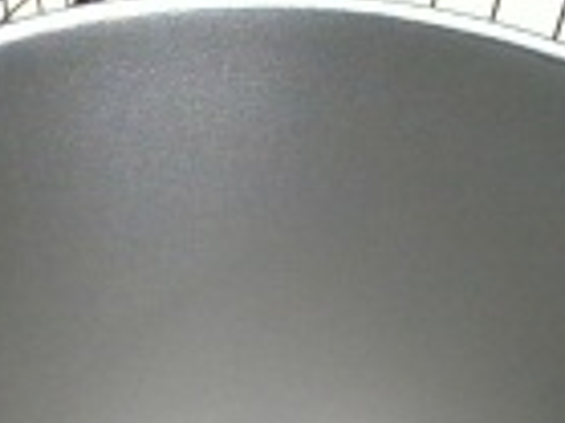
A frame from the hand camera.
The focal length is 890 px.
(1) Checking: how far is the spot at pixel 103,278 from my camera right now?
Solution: The camera sees the spot at pixel 103,278 at a depth of 9.5cm.
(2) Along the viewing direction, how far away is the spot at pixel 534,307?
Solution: The z-distance from the camera to the spot at pixel 534,307 is 8.5cm.
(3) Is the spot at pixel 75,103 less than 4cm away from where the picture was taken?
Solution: No.
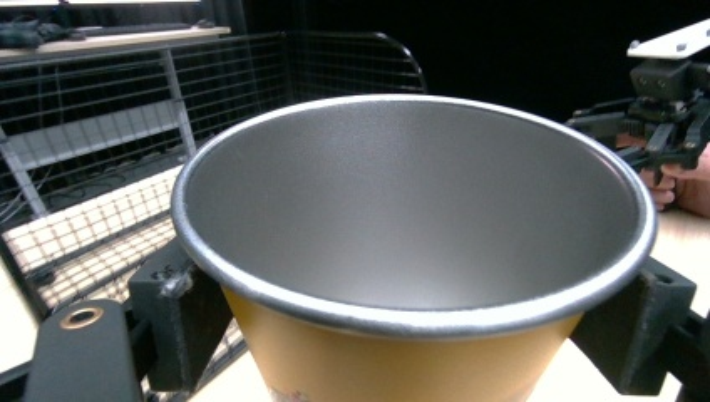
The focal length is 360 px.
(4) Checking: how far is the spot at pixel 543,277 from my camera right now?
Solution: The camera sees the spot at pixel 543,277 at a depth of 7.3cm.
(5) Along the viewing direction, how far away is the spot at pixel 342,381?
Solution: The z-distance from the camera to the spot at pixel 342,381 is 4.8cm.
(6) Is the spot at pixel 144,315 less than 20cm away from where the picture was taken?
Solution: Yes.
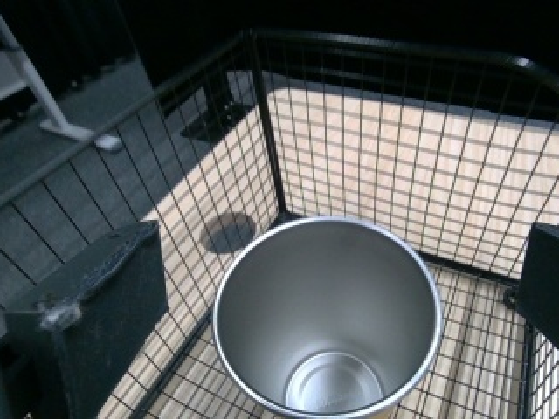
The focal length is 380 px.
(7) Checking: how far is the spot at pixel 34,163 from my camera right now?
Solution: The camera sees the spot at pixel 34,163 at a depth of 177.3cm.
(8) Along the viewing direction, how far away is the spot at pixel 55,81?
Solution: The z-distance from the camera to the spot at pixel 55,81 is 206.8cm.
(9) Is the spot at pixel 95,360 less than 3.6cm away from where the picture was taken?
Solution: No.
